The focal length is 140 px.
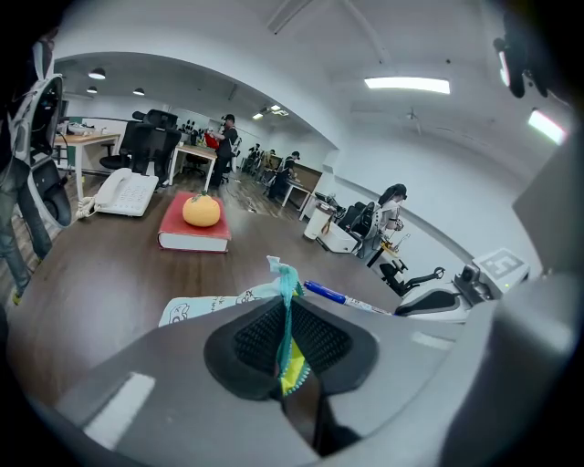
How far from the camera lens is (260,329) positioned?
0.243 feet

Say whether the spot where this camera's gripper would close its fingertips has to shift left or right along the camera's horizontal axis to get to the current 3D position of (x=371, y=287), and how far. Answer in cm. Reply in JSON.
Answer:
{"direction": "right", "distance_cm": 36.4}

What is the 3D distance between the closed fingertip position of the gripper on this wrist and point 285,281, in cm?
1.7

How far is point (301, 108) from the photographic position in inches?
88.19

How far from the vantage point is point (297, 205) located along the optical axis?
4395 millimetres

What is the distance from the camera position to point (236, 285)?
0.28 metres

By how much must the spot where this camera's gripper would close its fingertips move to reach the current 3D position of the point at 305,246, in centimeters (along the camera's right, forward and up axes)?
(6.7, 49.6, -2.0)

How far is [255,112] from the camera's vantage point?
4479mm

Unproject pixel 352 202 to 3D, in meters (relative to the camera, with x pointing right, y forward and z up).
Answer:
(1.539, 3.078, 0.684)

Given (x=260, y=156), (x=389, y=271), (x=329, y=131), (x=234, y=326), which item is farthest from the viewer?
(x=260, y=156)

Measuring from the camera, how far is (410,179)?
80.31 inches

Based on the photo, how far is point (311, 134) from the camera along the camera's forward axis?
4.08 m

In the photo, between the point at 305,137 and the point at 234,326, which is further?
the point at 305,137

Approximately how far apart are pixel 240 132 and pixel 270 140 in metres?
1.34

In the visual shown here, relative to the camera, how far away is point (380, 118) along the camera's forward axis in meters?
2.29

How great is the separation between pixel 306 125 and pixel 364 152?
1.52m

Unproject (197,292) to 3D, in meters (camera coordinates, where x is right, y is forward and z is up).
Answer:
(-0.174, 0.222, -0.119)

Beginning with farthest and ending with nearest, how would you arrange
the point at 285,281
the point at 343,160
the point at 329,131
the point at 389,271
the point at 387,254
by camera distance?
the point at 343,160, the point at 329,131, the point at 387,254, the point at 389,271, the point at 285,281

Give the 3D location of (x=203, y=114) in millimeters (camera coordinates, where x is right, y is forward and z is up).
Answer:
(-3126, 3673, 4306)

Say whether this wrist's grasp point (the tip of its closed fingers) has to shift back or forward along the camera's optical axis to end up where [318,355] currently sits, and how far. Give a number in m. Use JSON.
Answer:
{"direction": "back", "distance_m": 0.040}

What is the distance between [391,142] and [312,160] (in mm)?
2313

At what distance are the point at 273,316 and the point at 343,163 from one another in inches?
153.35

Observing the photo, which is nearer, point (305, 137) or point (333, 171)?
point (333, 171)

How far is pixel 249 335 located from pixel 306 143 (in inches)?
205.62

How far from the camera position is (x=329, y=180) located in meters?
3.59

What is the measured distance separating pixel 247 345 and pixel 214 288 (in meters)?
0.23
